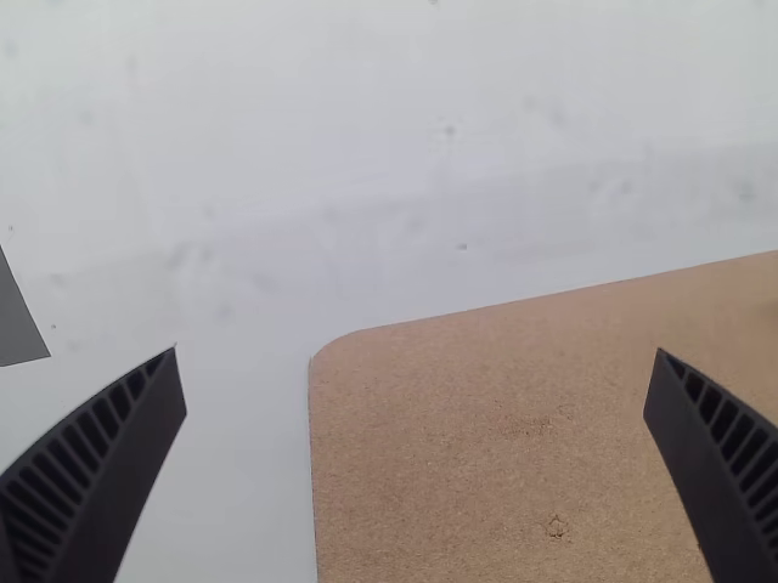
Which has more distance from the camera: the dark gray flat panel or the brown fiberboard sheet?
the dark gray flat panel
